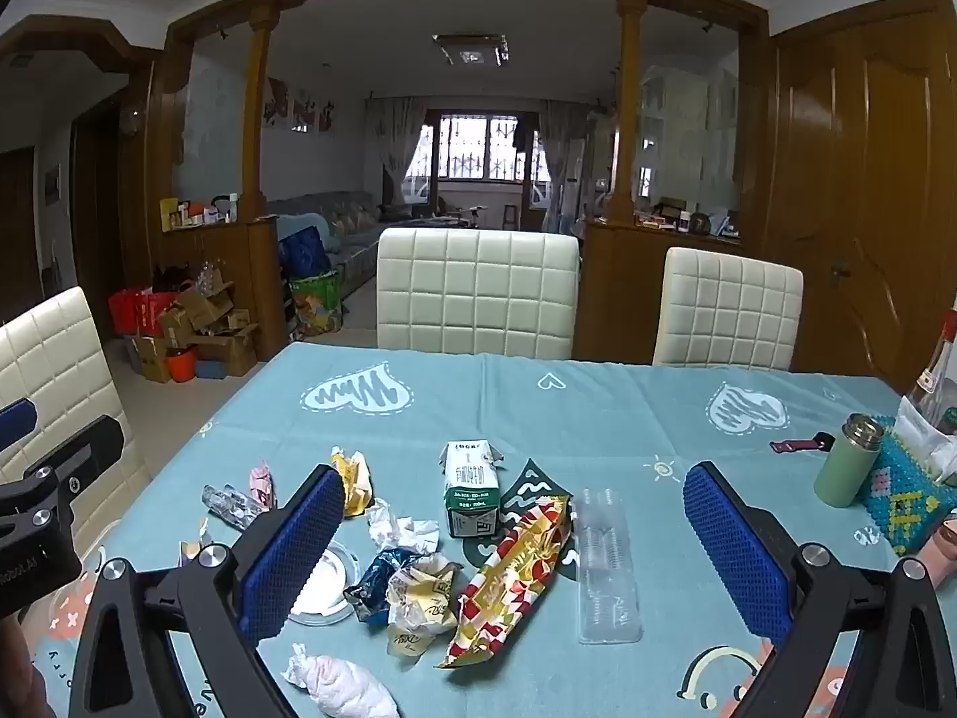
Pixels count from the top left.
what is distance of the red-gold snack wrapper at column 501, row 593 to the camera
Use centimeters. Close to 28.0 centimeters.
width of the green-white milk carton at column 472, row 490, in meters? Close to 0.049 meters.
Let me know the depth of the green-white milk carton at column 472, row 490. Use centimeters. The depth is 35.4 centimeters.
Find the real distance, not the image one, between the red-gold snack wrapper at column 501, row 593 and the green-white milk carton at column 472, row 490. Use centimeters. About 10.1 centimeters.
